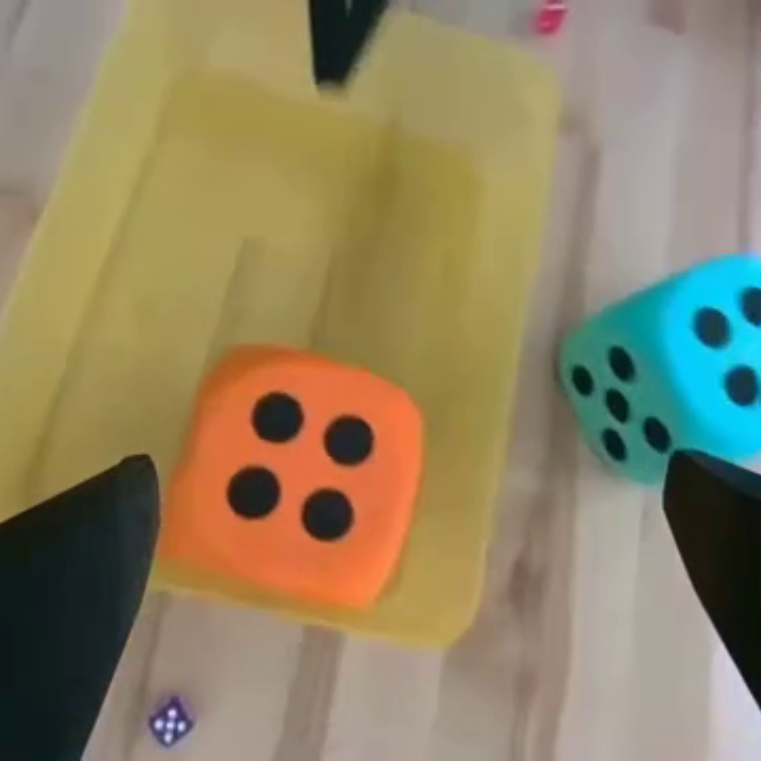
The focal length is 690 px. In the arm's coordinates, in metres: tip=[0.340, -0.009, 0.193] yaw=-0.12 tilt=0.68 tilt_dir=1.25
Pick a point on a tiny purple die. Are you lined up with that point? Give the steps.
Tiny purple die: pixel (170, 719)
Spot straight below the gripper: (334, 547)
Error right in the image: about -0.055 m
Error up in the image: about -0.062 m
Image right, in the arm's axes = (cos(yaw), sin(yaw)) = (cos(-0.12), sin(-0.12)) = (0.993, -0.120)
Image up, in the arm's axes = (-sin(yaw), cos(yaw)) = (0.120, 0.993)
Move = error right * image right + error up * image up = -0.055 * (0.993, -0.120) + (-0.062) * (0.120, 0.993) = (-0.062, -0.055) m
New position = tip + move = (0.340, -0.009) + (-0.062, -0.055) = (0.278, -0.064) m
Distance to move = sqrt((-0.062)^2 + (-0.055)^2) = 0.083 m
Lined up (within 0.02 m)? 0.083 >= 0.02, so no
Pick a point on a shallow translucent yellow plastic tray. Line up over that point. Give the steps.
Shallow translucent yellow plastic tray: pixel (282, 214)
Spot straight below the gripper: (334, 547)
Error right in the image: about -0.019 m
Error up in the image: about 0.163 m
Image right, in the arm's axes = (cos(yaw), sin(yaw)) = (cos(-0.12), sin(-0.12)) = (0.993, -0.120)
Image up, in the arm's axes = (-sin(yaw), cos(yaw)) = (0.120, 0.993)
Move = error right * image right + error up * image up = -0.019 * (0.993, -0.120) + 0.163 * (0.120, 0.993) = (0.001, 0.164) m
New position = tip + move = (0.340, -0.009) + (0.001, 0.164) = (0.341, 0.155) m
Distance to move = sqrt(0.001^2 + 0.164^2) = 0.164 m
Lined up before the move (within 0.02 m)? 0.164 >= 0.02, so no
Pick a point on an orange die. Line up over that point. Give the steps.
Orange die: pixel (292, 489)
Spot straight below the gripper: (334, 547)
Error right in the image: about -0.014 m
Error up in the image: about 0.018 m
Image right, in the arm's axes = (cos(yaw), sin(yaw)) = (cos(-0.12), sin(-0.12)) = (0.993, -0.120)
Image up, in the arm's axes = (-sin(yaw), cos(yaw)) = (0.120, 0.993)
Move = error right * image right + error up * image up = -0.014 * (0.993, -0.120) + 0.018 * (0.120, 0.993) = (-0.012, 0.020) m
New position = tip + move = (0.340, -0.009) + (-0.012, 0.020) = (0.328, 0.011) m
Distance to move = sqrt((-0.012)^2 + 0.020^2) = 0.023 m
Lined up before the move (within 0.02 m)? 0.023 >= 0.02, so no
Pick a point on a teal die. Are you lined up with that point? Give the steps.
Teal die: pixel (696, 366)
Spot straight below the gripper: (334, 547)
Error right in the image: about 0.142 m
Error up in the image: about 0.072 m
Image right, in the arm's axes = (cos(yaw), sin(yaw)) = (cos(-0.12), sin(-0.12)) = (0.993, -0.120)
Image up, in the arm's axes = (-sin(yaw), cos(yaw)) = (0.120, 0.993)
Move = error right * image right + error up * image up = 0.142 * (0.993, -0.120) + 0.072 * (0.120, 0.993) = (0.150, 0.054) m
New position = tip + move = (0.340, -0.009) + (0.150, 0.054) = (0.490, 0.045) m
Distance to move = sqrt(0.150^2 + 0.054^2) = 0.159 m
Lined up (within 0.02 m)? 0.159 >= 0.02, so no
